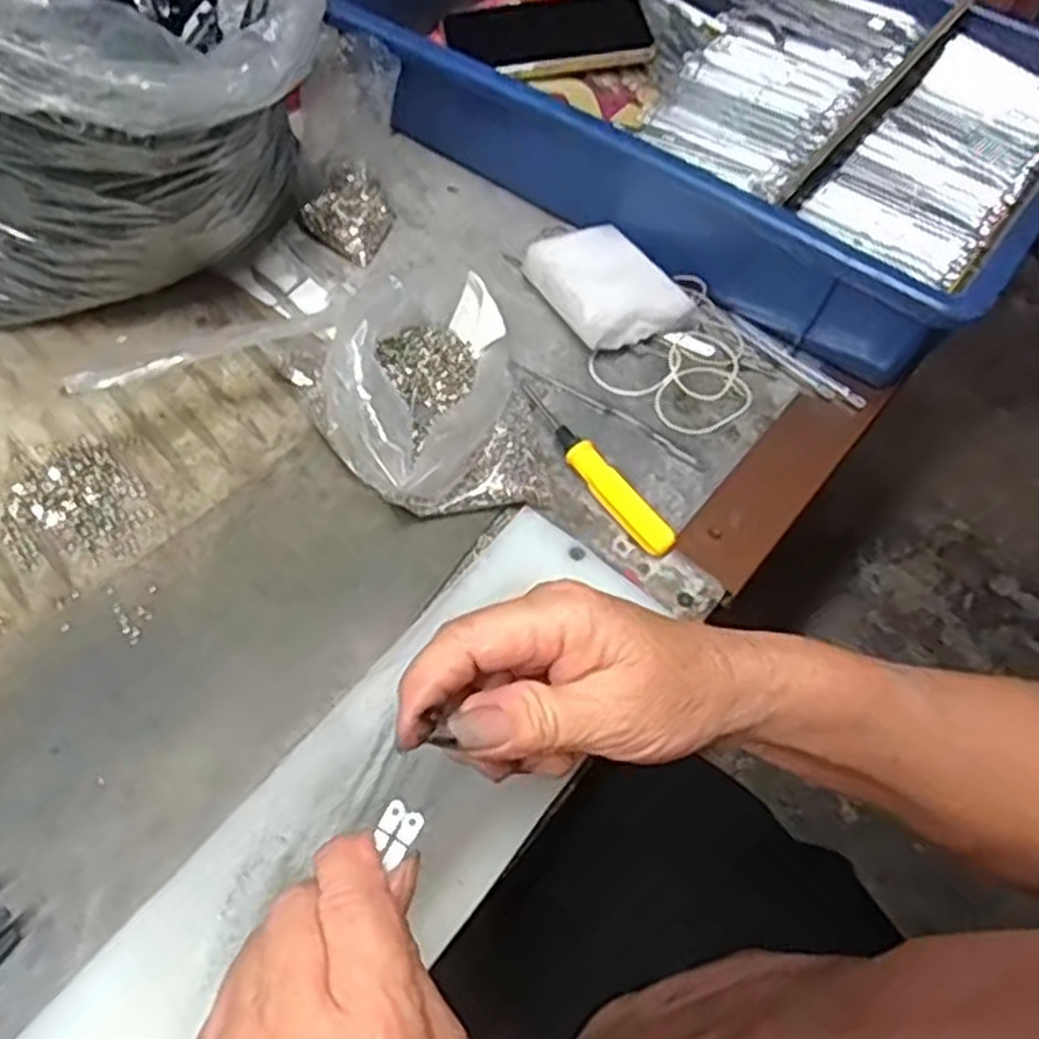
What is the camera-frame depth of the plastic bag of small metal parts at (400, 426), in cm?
44.1
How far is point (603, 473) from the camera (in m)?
0.430
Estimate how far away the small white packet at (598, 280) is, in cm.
49.7
